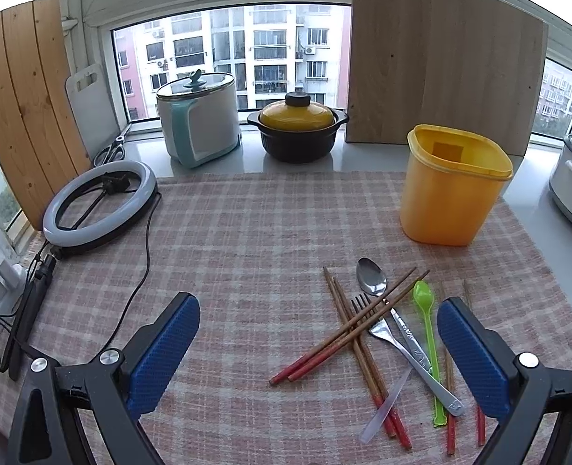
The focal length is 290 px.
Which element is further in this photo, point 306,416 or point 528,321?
point 528,321

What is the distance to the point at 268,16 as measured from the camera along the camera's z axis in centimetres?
54.0

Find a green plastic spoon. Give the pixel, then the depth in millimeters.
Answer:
(428,341), 268 millimeters

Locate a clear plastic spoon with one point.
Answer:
[381,408]

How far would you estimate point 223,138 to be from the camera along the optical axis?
0.553 m

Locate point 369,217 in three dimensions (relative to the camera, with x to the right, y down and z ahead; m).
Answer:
(0.129, -0.023, 0.431)

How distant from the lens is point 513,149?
59.1cm

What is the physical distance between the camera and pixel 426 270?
34.4 cm

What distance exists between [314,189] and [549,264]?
436mm

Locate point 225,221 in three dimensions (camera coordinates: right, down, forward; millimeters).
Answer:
(-93, -15, 434)

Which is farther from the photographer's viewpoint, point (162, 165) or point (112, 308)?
point (162, 165)

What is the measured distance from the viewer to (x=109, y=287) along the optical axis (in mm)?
345

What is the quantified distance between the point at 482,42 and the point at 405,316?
2.056ft

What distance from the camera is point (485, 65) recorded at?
46.9 centimetres

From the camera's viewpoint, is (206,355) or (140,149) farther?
(140,149)

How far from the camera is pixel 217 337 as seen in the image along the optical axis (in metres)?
0.299

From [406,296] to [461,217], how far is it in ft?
0.430

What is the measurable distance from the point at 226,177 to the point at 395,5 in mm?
495

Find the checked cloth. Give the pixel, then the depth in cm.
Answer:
[243,248], 39.4 cm

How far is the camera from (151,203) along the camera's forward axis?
1.527 ft

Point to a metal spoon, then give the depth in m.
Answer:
[400, 326], 0.292 m
